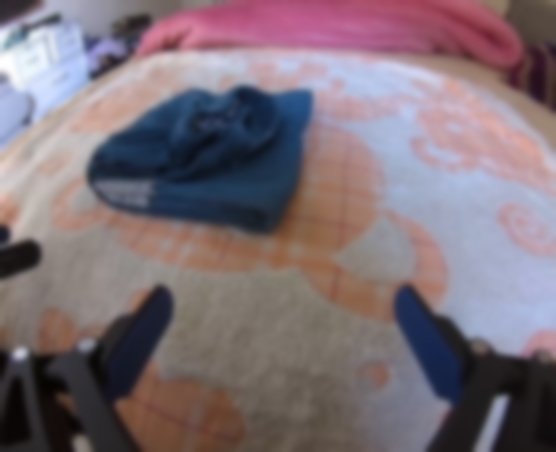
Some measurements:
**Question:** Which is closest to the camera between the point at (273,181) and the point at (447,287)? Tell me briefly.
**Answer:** The point at (447,287), it seems.

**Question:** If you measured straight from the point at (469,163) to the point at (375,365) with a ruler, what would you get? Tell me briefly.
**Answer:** Best guess: 24.2cm.

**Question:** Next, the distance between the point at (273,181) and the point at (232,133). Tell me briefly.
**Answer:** Straight line: 5.4cm.

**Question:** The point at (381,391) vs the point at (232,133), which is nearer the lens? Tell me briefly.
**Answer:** Closer: the point at (381,391)

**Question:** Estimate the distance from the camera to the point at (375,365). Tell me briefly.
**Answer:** About 12.4cm from the camera.

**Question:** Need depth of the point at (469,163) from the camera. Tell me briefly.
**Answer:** The depth is 23.8cm.

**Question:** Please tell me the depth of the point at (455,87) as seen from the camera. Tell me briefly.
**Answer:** Around 40.3cm.

